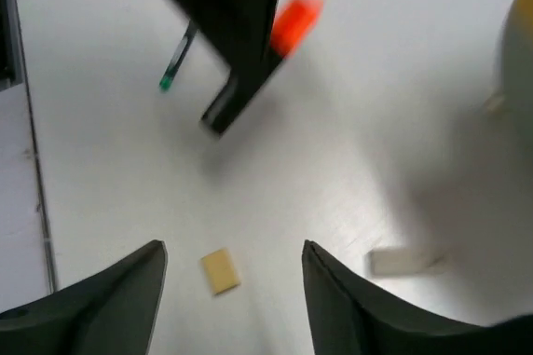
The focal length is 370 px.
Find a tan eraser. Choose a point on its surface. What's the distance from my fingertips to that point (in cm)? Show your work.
Where the fingertips would meet: pixel (233, 250), depth: about 14.9 cm
Tan eraser: pixel (218, 266), depth: about 30.0 cm
Ahead = object depth - fingertip depth = 30.0 - 14.9 = 15.1 cm
Right of the fingertips: about -1.9 cm
Down from the fingertips: about 3.0 cm
Total distance = sqrt(ahead^2 + right^2 + down^2) = sqrt(15.1^2 + (-1.9)^2 + 3.0^2) = 15.5 cm
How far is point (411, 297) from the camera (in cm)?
27.9
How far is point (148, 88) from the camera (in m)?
0.382
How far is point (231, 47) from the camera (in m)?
0.203
